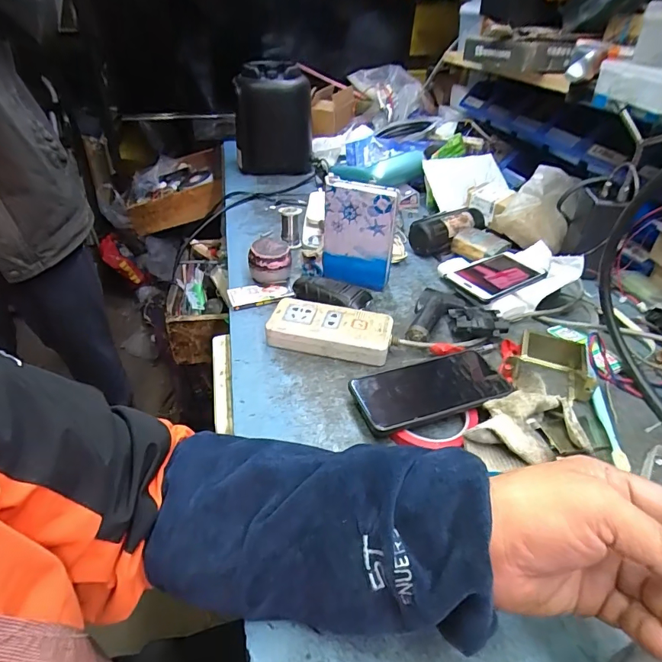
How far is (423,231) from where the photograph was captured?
71.6 cm

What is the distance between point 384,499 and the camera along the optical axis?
247mm

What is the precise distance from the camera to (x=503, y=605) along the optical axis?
24.1cm

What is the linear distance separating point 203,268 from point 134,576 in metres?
0.664

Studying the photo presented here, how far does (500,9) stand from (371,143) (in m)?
0.332

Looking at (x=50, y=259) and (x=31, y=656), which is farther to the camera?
(x=50, y=259)

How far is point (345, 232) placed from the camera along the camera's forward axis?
61.5 centimetres

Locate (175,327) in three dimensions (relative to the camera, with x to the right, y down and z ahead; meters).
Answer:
(-0.260, -0.006, 0.721)

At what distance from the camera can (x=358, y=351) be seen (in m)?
0.505

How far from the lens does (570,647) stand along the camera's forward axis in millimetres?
292

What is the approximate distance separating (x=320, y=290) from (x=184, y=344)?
0.962ft

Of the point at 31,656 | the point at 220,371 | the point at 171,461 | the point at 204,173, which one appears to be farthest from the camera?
the point at 204,173

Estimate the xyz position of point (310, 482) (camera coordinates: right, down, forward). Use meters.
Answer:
(-0.013, 0.095, 0.271)

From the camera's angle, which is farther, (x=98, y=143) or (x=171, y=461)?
(x=98, y=143)

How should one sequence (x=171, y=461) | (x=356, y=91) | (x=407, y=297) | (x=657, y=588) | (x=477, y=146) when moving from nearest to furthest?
(x=657, y=588), (x=171, y=461), (x=407, y=297), (x=477, y=146), (x=356, y=91)

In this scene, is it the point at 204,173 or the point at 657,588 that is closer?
the point at 657,588

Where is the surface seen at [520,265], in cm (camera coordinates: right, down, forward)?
(30.1, -10.4, 68.6)

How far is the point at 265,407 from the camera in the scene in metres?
0.457

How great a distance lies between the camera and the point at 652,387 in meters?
0.495

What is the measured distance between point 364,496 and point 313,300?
1.156 feet

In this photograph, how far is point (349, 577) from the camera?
24.1 centimetres

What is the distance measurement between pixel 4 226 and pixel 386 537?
808mm
